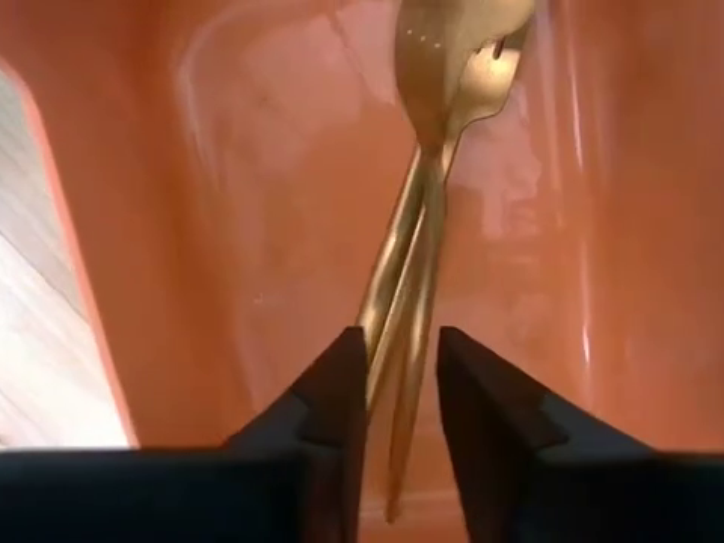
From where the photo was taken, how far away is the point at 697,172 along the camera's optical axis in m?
0.101

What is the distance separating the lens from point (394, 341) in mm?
155

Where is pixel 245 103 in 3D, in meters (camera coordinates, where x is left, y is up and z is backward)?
(0.035, 0.050, -0.144)

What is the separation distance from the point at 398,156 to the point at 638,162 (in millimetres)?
63

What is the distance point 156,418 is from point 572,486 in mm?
102

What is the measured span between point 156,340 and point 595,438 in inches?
4.11

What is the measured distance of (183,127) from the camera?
144 mm

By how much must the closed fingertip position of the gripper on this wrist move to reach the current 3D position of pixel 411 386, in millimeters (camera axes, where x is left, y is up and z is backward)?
(-6, -19, -51)

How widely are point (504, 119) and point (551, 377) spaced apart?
0.081 meters

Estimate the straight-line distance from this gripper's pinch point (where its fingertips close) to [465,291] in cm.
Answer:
5.0

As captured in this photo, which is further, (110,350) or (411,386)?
(411,386)

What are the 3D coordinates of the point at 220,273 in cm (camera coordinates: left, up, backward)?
(4.5, -0.1, -15.6)

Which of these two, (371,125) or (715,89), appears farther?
(371,125)

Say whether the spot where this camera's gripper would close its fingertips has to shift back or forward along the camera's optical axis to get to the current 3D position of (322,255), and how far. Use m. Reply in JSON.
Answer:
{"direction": "forward", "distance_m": 0.045}

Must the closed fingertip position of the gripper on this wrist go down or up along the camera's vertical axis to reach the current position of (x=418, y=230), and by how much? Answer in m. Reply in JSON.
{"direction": "up", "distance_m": 0.031}

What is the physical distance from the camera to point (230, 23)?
139 millimetres

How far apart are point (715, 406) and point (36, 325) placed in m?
0.203

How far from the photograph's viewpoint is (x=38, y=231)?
0.163 metres

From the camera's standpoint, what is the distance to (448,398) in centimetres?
9.8

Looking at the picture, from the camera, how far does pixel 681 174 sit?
0.351 ft

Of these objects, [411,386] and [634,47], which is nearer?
[634,47]

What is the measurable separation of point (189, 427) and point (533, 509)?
3.94 inches

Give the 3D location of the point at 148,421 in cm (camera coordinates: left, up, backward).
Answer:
(5.3, -3.7, -12.0)

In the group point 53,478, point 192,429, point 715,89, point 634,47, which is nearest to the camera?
point 53,478

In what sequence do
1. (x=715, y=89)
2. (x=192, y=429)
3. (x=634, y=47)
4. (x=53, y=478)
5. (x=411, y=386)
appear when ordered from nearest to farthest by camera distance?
(x=53, y=478) < (x=715, y=89) < (x=634, y=47) < (x=192, y=429) < (x=411, y=386)

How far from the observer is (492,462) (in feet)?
0.254

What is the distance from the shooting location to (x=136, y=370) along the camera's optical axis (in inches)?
4.63
